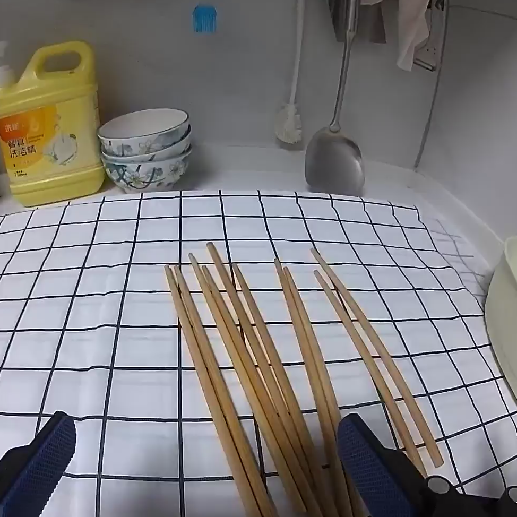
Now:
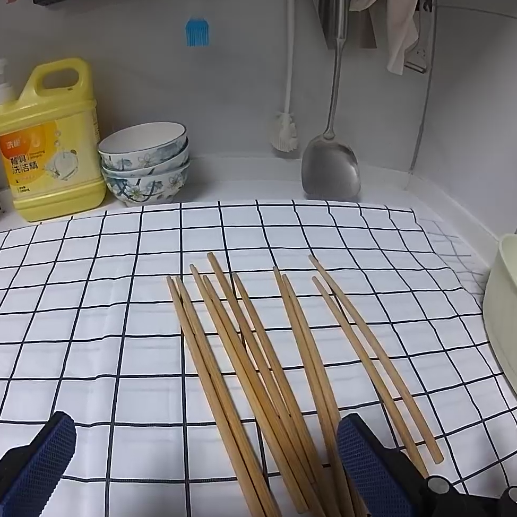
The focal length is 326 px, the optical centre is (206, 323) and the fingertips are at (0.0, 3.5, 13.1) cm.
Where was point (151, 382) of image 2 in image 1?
[146, 374]
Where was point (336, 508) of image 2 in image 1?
[335, 510]
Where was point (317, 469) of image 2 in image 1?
[316, 470]
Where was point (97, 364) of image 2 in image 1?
[91, 355]
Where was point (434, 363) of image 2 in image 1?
[436, 364]
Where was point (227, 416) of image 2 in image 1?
[224, 413]
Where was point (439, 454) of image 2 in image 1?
[439, 457]
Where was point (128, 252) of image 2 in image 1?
[125, 240]
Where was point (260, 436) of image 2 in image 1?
[258, 434]
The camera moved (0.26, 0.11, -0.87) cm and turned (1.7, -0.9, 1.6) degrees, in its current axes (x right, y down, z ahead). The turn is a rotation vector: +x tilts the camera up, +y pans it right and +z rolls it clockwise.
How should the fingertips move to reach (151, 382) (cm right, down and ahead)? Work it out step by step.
Same point in image 1: (146, 374)
Lens distortion: small
Corrected for the turn = (146, 374) rotated by (-1.7, 0.9, -1.6) degrees = (153, 385)
Parallax in y = 385 − 382 = 3 px, too small to triangulate
Depth ≈ 22.7 cm
Right of the camera = (x − centre x) × depth / focal length = (151 − 206) × 22.7 / 326 = -3.8 cm
Down from the camera = (y − centre y) × depth / focal length = (382 − 323) × 22.7 / 326 = 4.1 cm
Offset = (right, down, depth) − fingertips = (-3.8, 4.1, 22.7) − (0.0, 3.5, 13.1) = (-3.8, 0.6, 9.6) cm
Is that point where the fingertips would close? no
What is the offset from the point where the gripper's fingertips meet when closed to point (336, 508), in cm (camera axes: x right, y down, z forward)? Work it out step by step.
Same point in image 1: (335, 510)
Lens distortion: significant, but it mostly cancels in the depth
Corrected for the turn = (335, 510) rotated by (-1.7, 0.9, -1.6) degrees = (349, 521)
Parallax in x = 349 − 336 = 13 px
Pixels from centre = 349 − 206 = 143 px
Depth = (focal length × move right − pixels from centre × move ahead) / parallax = (326 × 0.26 − 143 × (-0.87)) / 13 = (84.76 − (-124.41)) / 13 = 209.17 / 13 = 16.1 cm
Right of the camera ≈ 7.8 cm
Down from the camera ≈ 11.1 cm
Offset = (right, down, depth) − fingertips = (7.8, 11.1, 16.1) − (0.0, 3.5, 13.1) = (7.8, 7.6, 3.0) cm
Is that point where the fingertips would close? no
